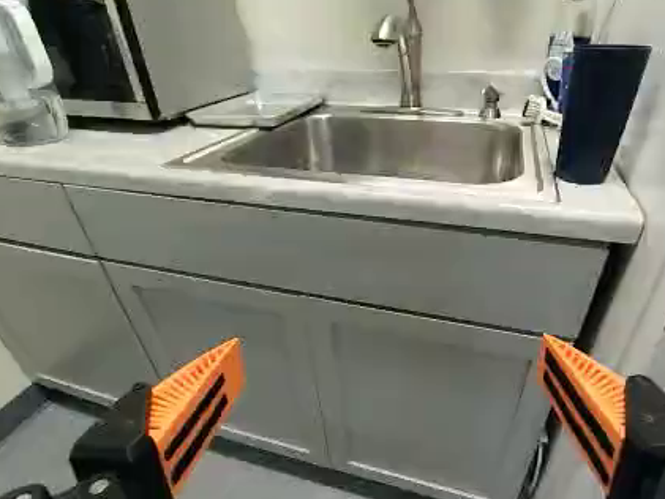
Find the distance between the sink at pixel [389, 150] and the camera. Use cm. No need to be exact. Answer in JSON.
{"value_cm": 94}
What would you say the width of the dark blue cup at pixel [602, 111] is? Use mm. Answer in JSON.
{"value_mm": 77}
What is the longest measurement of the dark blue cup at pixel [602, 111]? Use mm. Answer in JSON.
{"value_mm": 171}
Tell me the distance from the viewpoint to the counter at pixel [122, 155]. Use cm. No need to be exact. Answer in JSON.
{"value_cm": 70}
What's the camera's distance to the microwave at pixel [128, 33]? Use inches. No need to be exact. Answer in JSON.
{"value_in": 28}
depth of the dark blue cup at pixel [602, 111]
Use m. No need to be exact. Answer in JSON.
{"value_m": 0.47}
